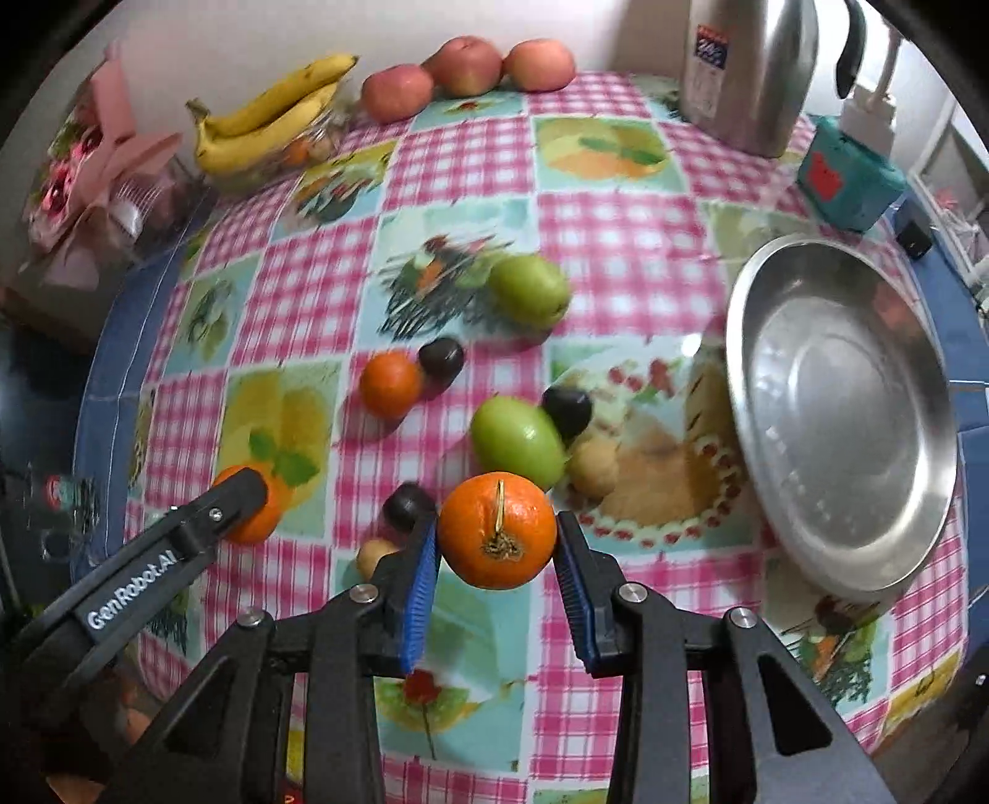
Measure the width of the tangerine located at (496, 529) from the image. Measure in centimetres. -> Close to 3.5 cm.
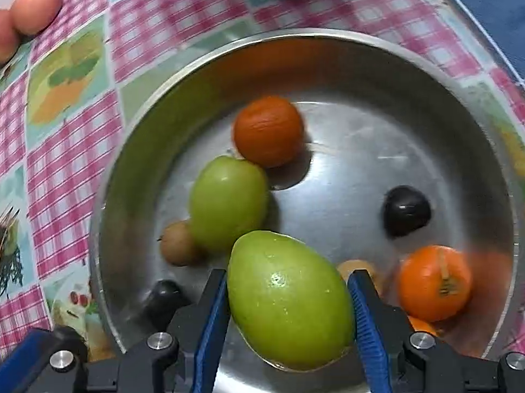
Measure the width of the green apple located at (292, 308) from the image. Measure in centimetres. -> Close to 3.7 cm.
